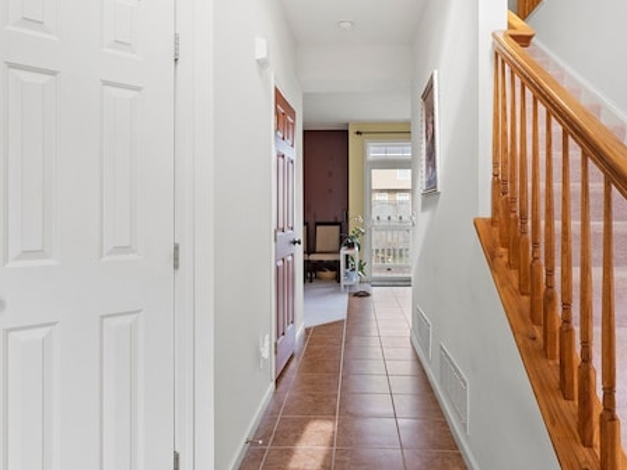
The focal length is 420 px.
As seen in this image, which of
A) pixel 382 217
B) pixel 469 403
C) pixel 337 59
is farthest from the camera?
pixel 382 217

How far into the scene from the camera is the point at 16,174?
127 centimetres

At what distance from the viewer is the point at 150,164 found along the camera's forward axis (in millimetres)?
1496

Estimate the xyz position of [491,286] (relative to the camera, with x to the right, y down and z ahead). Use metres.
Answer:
(0.69, 0.20, 1.58)

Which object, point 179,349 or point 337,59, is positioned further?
point 337,59

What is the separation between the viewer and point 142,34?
148 centimetres

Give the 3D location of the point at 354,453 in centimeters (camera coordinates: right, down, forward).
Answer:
(20, 105, 199)

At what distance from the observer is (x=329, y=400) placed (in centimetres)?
260

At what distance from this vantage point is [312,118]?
7254mm

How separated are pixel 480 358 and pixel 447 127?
1.33 metres

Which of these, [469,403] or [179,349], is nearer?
[179,349]

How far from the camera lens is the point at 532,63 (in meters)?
1.38

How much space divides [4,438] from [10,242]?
56 cm

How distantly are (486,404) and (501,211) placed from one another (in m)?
0.77

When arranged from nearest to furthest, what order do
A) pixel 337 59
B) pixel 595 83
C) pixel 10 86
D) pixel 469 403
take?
1. pixel 10 86
2. pixel 469 403
3. pixel 595 83
4. pixel 337 59

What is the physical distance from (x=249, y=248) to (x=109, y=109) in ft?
3.33

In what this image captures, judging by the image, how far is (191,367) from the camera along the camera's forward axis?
1.56m

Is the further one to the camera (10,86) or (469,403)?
(469,403)

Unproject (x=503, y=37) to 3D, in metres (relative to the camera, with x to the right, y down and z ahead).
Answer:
(0.74, -0.77, 1.62)

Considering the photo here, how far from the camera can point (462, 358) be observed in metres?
1.98

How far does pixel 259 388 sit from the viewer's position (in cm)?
239

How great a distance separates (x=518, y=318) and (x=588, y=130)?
628 millimetres

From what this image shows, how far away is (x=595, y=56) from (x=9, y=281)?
331 cm
